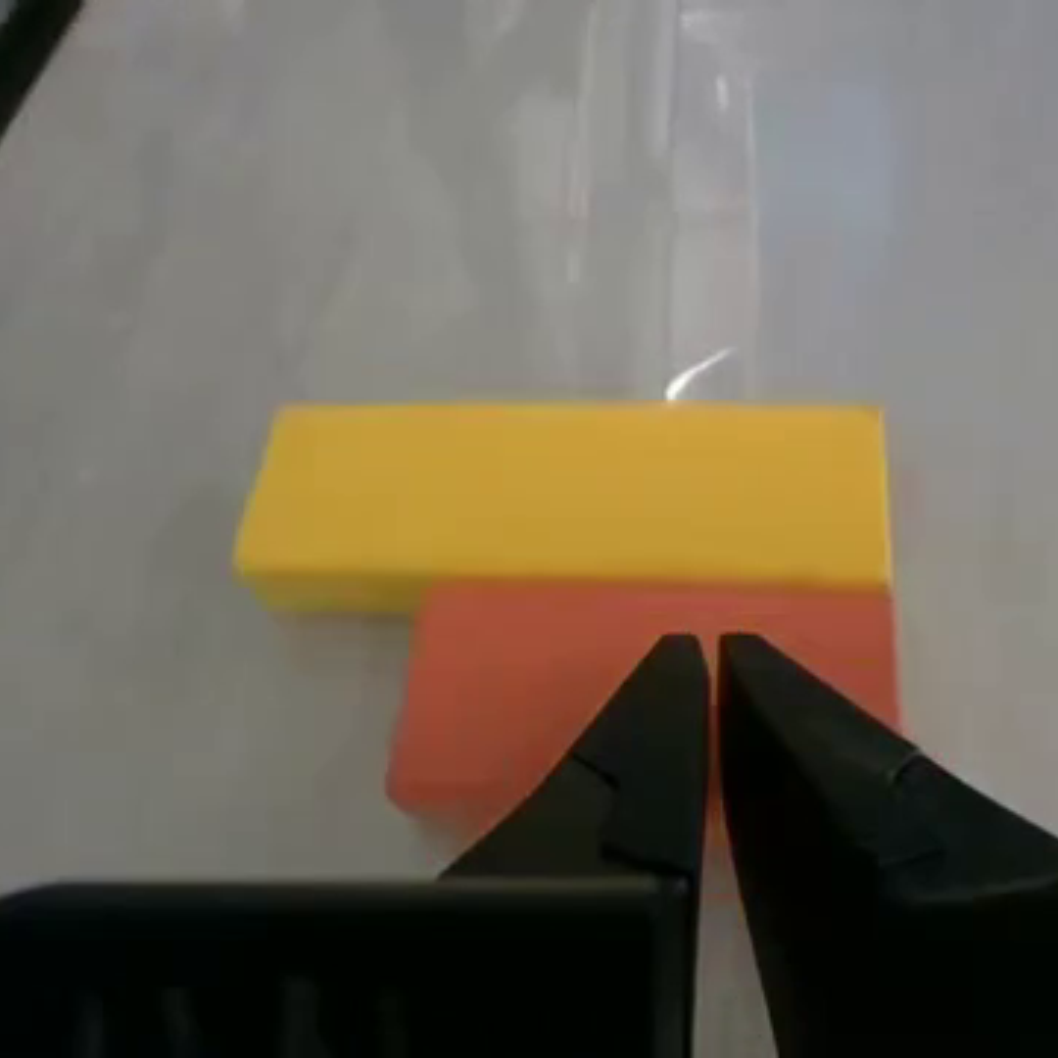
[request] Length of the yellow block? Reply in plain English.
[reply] Based on the photo, the length of the yellow block is estimated at 8.7 centimeters.
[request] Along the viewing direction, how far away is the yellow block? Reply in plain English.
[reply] The distance between the lens and the yellow block is 13.2 centimeters.
